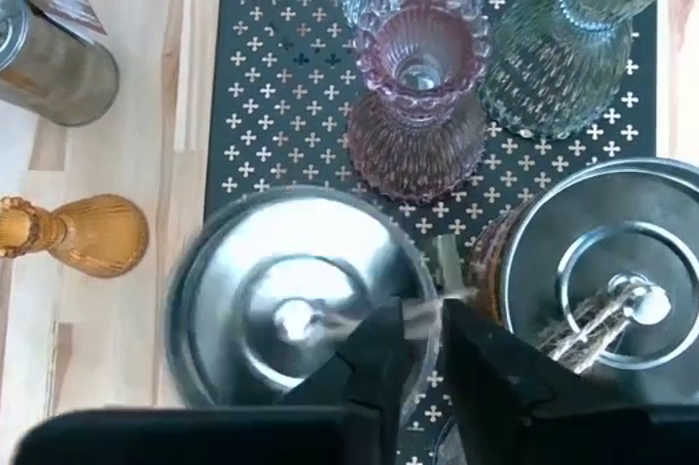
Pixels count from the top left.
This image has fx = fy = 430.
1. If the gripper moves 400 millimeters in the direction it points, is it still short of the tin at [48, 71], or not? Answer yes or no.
no
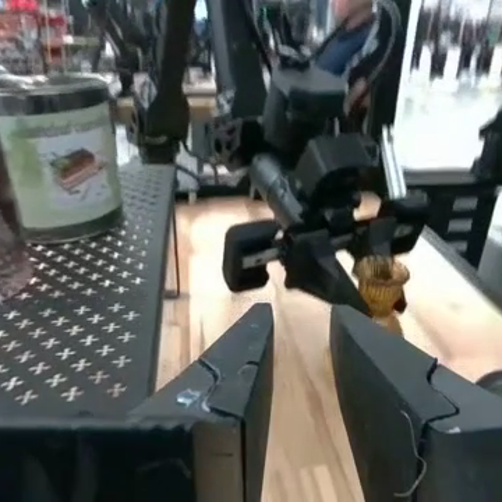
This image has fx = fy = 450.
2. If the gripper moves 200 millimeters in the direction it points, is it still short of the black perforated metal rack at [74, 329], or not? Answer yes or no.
no
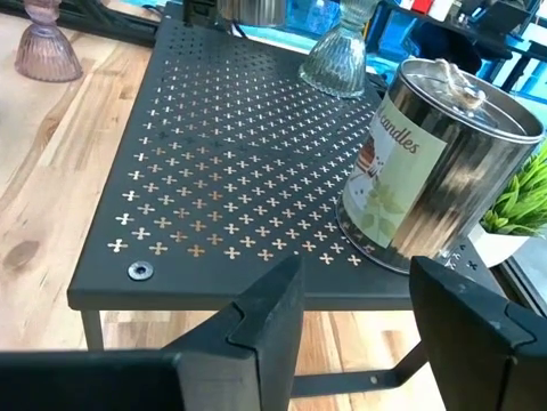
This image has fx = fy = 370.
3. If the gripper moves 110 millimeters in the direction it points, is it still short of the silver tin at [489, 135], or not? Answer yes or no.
no
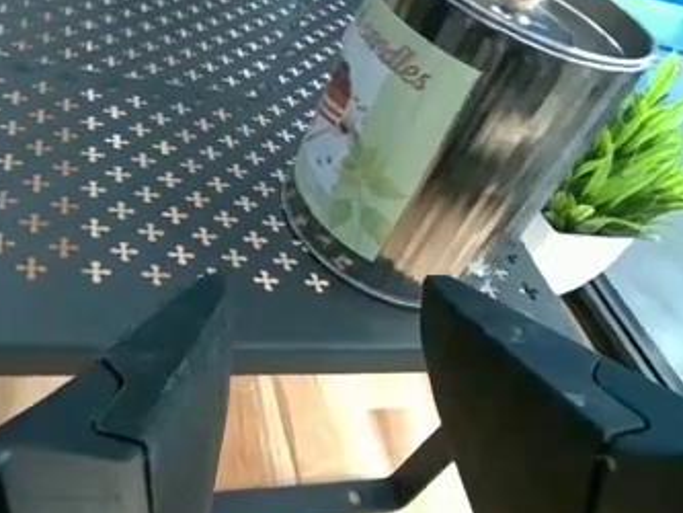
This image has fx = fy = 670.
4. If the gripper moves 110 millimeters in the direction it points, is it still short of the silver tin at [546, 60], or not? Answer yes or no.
no
